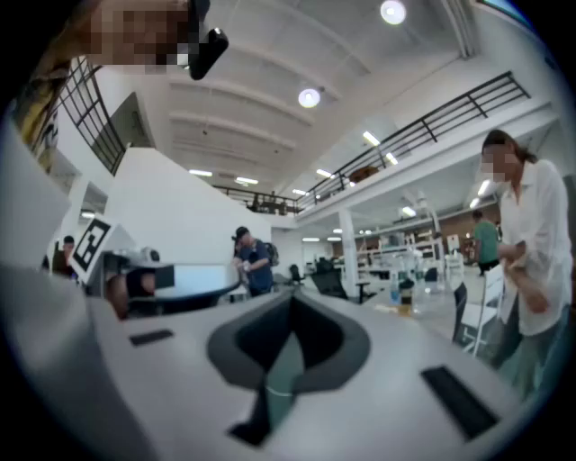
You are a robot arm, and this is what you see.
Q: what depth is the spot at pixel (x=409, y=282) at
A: 2.1 ft.
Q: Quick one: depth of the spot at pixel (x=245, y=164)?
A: 21.6 ft.
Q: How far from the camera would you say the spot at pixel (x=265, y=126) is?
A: 15.9 ft.
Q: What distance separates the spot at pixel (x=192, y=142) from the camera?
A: 15.4 ft.
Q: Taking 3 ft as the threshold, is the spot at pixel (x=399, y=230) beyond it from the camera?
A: Yes.
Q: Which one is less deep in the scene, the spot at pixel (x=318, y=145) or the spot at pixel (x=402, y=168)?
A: The spot at pixel (x=402, y=168).
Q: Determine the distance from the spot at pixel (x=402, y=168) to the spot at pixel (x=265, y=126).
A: 17.4 ft.
